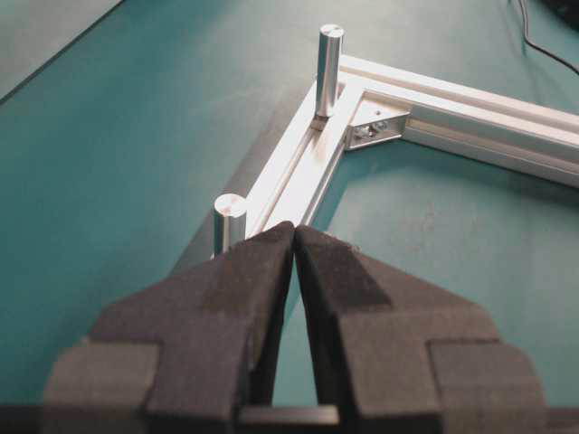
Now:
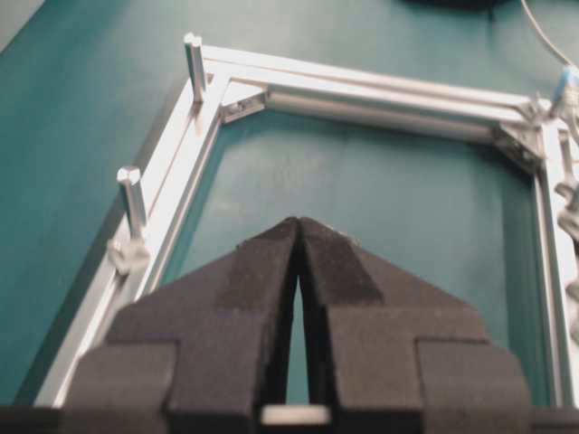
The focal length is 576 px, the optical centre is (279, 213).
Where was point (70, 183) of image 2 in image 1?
[140, 202]
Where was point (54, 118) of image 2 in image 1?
[133, 118]
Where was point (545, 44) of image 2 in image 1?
out of view
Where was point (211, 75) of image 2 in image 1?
[341, 85]
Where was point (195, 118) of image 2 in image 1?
[316, 138]
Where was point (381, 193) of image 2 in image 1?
[563, 273]
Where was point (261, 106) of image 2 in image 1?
[398, 133]
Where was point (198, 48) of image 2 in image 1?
[337, 40]
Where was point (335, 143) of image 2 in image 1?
[495, 195]
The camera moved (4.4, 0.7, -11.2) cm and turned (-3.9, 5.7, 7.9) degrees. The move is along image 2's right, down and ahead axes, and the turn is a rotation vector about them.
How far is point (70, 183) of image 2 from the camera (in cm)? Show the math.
In image 1: (140, 202)
Lens distortion: small
Without the rotation = (140, 202) rotated by (3.9, -5.7, -7.9) degrees = (74, 186)
Shift in x = 74 - 70 = 4 px, too small to triangulate
Estimated depth ~ 41.5 cm
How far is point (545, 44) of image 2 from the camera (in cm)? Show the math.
In image 1: out of view, so can't triangulate
Estimated depth ~ 54.1 cm
